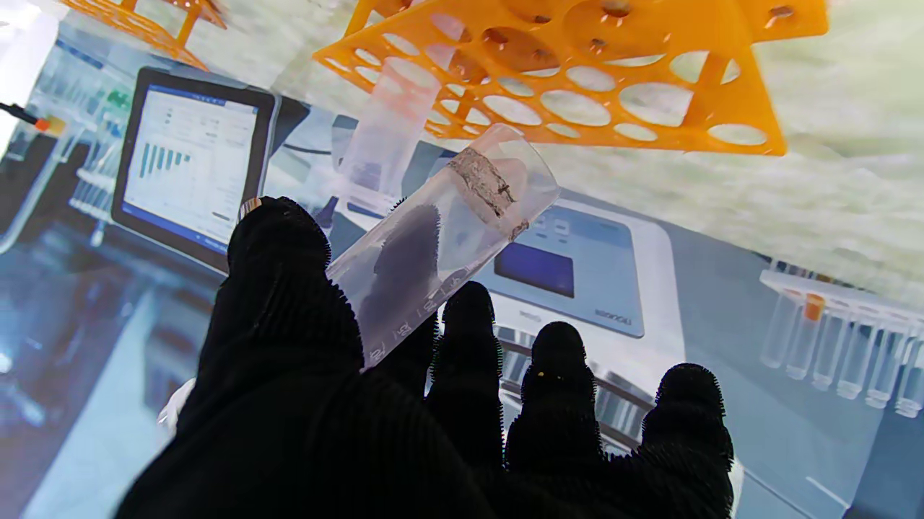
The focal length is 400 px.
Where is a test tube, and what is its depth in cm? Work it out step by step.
Location: (813, 308)
Endpoints: (793, 377), (817, 296)
Apparent size = sqrt((817 - 793)**2 + (377 - 296)**2) = 84 px
Actual size ~ 13.1 cm
Distance = focal length * actual size / apparent size = 400 * 13.1 / 84 = 62.4 cm
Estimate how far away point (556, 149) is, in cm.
38.0
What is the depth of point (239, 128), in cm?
84.0
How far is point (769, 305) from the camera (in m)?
0.597
